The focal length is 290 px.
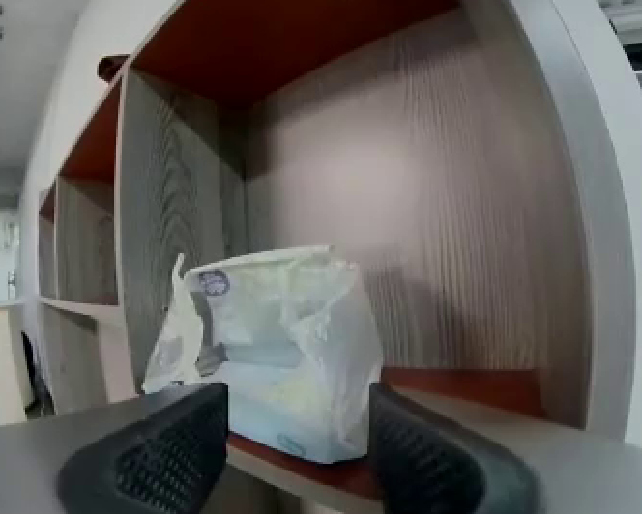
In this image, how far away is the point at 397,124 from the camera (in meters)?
0.211

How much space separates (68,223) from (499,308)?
574mm

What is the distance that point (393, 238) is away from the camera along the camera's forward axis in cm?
21.7

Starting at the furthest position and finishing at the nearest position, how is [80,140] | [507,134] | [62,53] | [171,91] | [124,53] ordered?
[62,53]
[124,53]
[80,140]
[171,91]
[507,134]

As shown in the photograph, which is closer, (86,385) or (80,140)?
(80,140)

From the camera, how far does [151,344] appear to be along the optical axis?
0.202m

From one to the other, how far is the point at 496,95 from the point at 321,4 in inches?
5.47

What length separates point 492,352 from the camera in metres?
0.181

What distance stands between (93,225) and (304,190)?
1.334 feet

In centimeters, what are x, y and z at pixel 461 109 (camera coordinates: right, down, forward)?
(10.1, -10.3, 18.4)

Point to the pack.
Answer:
(275, 344)

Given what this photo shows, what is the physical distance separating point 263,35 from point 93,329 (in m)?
0.802

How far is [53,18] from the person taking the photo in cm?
113.1

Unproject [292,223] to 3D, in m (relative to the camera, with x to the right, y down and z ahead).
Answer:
(-0.026, -0.031, 0.268)

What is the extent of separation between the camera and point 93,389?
625 millimetres

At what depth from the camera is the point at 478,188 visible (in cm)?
18.3

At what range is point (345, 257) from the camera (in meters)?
0.239

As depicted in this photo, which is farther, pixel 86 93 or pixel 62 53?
pixel 62 53
